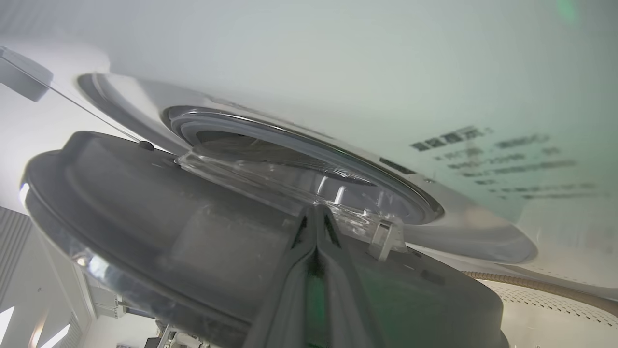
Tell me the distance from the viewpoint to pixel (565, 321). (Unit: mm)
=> 358 mm
